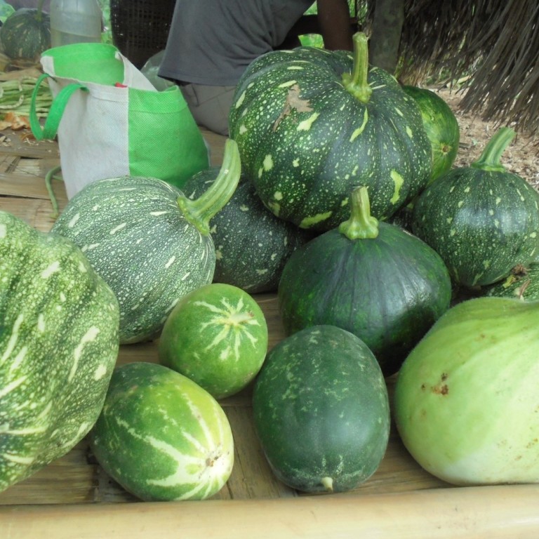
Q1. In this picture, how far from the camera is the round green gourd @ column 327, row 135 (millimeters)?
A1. 957 mm.

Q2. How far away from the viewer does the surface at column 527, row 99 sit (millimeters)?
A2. 1278 mm.

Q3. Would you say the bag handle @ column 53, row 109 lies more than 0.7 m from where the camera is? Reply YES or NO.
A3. YES.

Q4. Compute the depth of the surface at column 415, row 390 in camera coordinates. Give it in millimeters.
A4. 809 mm.

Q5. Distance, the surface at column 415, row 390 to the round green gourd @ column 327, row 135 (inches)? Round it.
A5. 13 in.

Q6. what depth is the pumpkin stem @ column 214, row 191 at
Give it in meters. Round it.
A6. 0.94 m.

